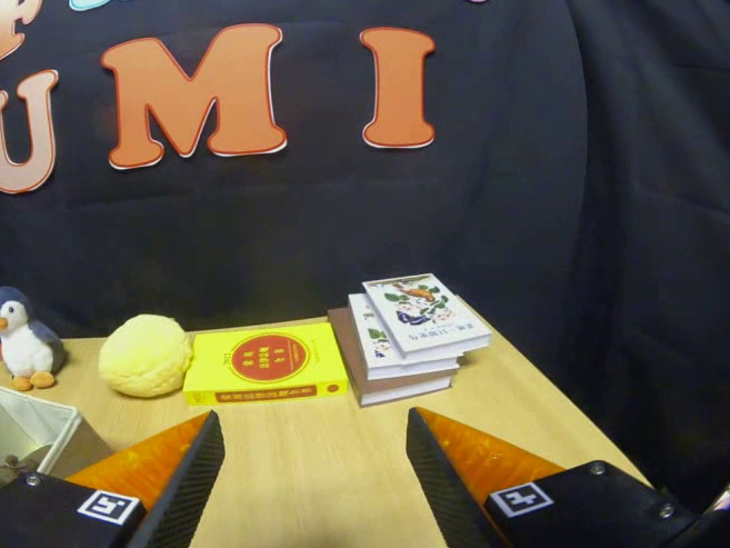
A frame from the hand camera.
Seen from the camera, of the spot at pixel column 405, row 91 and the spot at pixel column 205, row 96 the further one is the spot at pixel column 405, row 91.
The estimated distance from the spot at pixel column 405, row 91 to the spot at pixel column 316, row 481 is 79.6 cm.
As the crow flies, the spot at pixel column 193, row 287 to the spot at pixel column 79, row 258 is 29.3 cm.
